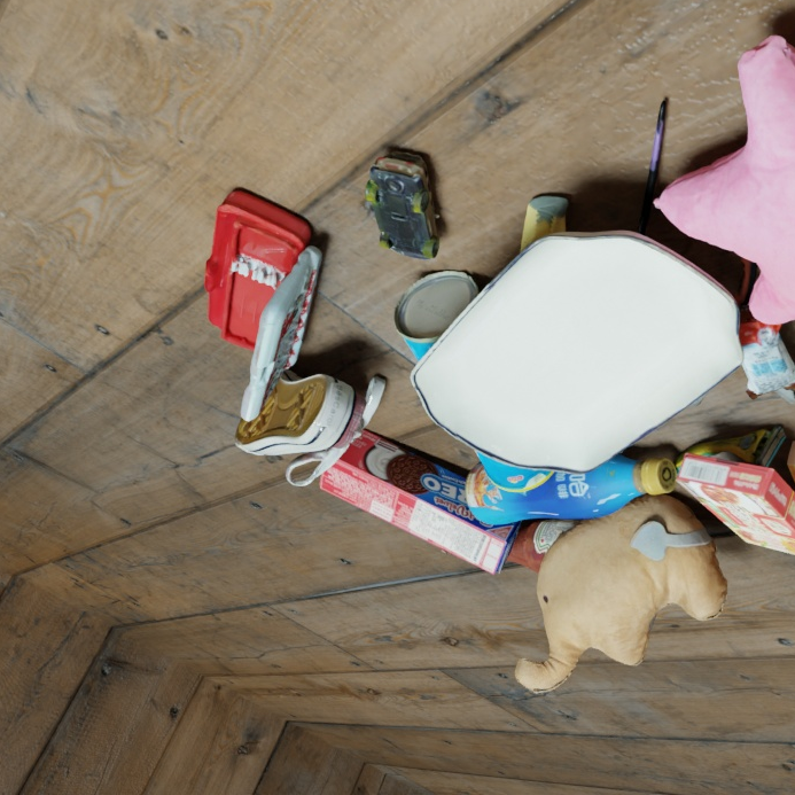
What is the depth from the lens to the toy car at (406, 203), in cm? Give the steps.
Edges: (392, 148), (410, 257)
Actual size across the line of sight ≈ 7.6 cm
Size in pixels = √((410 - 392)² + (257 - 148)²) = 110 px
Focal length ≈ 1050 px
Distance = focal length · actual size / size in pixels = 1050 · 7.6 / 110 = 72.5 cm
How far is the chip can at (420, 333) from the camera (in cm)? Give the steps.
Edges: (425, 274), (511, 490)
Actual size across the line of sight ≈ 18.9 cm
Size in pixels = √((511 - 425)² + (490 - 274)²) = 232 px
Distance = focal length · actual size / size in pixels = 1050 · 18.9 / 232 = 85.5 cm
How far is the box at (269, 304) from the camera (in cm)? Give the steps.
Edges: (281, 206), (241, 417)
Actual size across the line of sight ≈ 17.8 cm
Size in pixels = √((281 - 241)² + (417 - 206)²) = 215 px
Distance = focal length · actual size / size in pixels = 1050 · 17.8 / 215 = 86.9 cm
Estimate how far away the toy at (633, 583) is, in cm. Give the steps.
Edges: (515, 666), (726, 580)
Actual size across the line of sight ≈ 21.3 cm
Size in pixels = √((726 - 515)² + (666 - 580)²) = 228 px
Distance = focal length · actual size / size in pixels = 1050 · 21.3 / 228 = 98.1 cm
